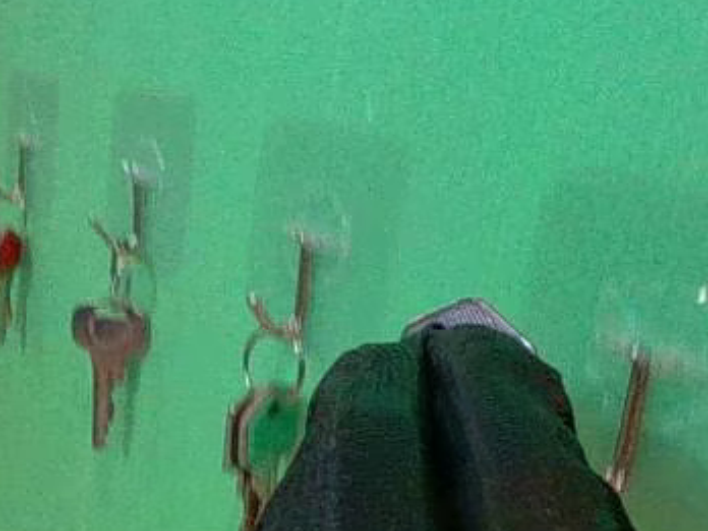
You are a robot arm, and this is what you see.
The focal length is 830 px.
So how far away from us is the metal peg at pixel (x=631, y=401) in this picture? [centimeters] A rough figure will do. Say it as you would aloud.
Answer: thirteen centimetres
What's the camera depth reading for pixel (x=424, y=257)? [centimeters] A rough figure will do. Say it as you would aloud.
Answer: seventeen centimetres
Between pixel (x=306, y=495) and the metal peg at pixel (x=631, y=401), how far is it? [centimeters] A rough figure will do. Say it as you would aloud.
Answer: eight centimetres
